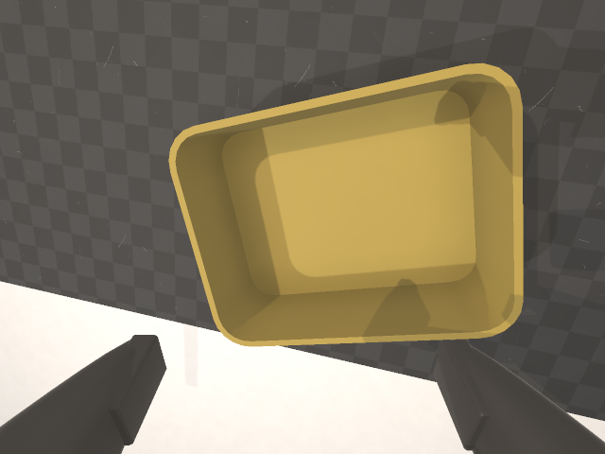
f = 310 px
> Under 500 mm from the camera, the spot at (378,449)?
No.
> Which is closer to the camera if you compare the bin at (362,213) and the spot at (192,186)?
The spot at (192,186).
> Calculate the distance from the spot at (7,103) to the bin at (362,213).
384 mm.
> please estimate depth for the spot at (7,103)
327 mm.
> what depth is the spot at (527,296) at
282 mm.
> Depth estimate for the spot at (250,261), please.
322 mm.
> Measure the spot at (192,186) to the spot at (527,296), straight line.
305 mm.
